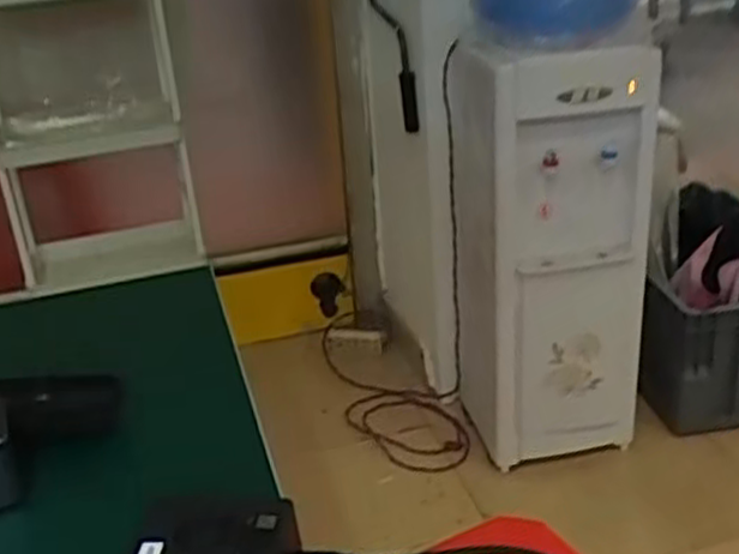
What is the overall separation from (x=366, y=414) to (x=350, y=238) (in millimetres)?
640

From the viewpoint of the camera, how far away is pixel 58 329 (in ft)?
2.850

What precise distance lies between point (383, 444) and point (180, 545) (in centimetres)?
162.2

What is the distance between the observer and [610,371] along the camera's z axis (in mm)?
1799

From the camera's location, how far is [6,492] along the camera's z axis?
0.542 metres

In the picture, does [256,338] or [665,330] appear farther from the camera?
[256,338]

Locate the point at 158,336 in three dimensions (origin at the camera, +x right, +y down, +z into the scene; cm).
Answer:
(-22.2, 6.3, 93.8)

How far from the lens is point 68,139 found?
1.872m

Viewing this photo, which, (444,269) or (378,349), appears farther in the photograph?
(378,349)

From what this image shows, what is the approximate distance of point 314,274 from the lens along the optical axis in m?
2.568

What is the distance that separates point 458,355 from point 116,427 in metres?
1.565

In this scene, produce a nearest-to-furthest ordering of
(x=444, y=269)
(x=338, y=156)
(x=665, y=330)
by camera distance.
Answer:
(x=665, y=330), (x=444, y=269), (x=338, y=156)

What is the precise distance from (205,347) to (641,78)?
97.7 centimetres

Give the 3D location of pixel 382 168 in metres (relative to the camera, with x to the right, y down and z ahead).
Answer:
(0.037, -0.319, 2.589)

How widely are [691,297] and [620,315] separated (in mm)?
369

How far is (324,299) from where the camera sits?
2587mm

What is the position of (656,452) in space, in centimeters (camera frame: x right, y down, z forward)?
(62.6, 38.3, 190.8)

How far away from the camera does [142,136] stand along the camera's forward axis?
1.828 m

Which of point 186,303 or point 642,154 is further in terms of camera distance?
point 642,154

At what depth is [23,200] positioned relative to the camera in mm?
1825

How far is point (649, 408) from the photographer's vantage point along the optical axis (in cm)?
191.5

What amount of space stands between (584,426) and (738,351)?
37.0 centimetres

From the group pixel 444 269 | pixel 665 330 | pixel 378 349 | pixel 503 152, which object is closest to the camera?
pixel 503 152
